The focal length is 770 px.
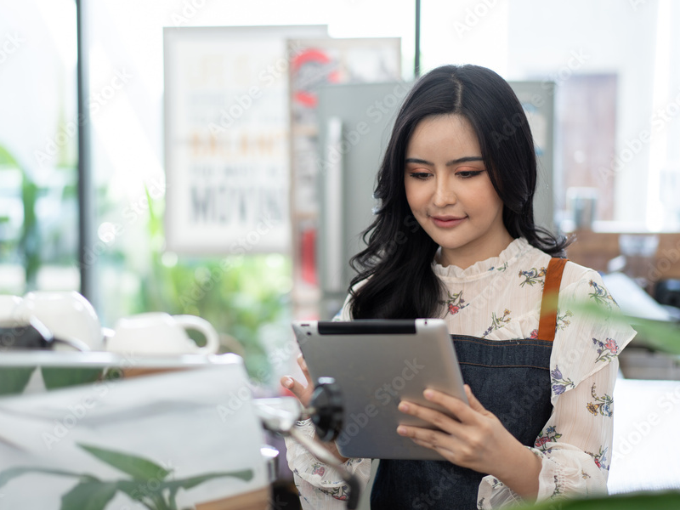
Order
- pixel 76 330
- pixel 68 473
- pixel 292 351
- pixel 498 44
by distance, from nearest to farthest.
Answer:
pixel 68 473 → pixel 76 330 → pixel 292 351 → pixel 498 44

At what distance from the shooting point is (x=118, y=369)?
623 mm

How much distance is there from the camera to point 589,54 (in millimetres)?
4604

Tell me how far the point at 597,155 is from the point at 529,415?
12.5 ft

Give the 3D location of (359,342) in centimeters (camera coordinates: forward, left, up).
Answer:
(91, -2, -10)

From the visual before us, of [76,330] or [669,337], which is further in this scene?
[76,330]

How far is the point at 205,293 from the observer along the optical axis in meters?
4.11

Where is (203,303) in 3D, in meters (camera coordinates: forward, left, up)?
(4.12, 0.74, -0.26)

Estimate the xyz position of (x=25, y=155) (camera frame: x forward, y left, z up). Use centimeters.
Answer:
(381, 158, 50)

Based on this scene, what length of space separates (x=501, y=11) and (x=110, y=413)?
13.4 ft

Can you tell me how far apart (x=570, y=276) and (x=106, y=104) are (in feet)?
10.4

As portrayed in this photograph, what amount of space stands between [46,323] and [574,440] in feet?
2.45

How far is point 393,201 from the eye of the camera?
1307mm

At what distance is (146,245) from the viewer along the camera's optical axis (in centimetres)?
406

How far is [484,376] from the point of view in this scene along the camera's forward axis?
47.6 inches

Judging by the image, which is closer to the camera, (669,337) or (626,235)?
(669,337)

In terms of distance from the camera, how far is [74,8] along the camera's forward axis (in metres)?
3.78

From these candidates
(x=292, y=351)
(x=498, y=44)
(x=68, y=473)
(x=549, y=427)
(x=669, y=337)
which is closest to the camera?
(x=669, y=337)

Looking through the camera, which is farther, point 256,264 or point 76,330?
point 256,264

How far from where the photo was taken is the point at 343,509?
1.21 m

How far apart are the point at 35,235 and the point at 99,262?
1.17 ft

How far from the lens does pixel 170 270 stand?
4066 mm

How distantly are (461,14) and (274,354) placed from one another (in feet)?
6.41
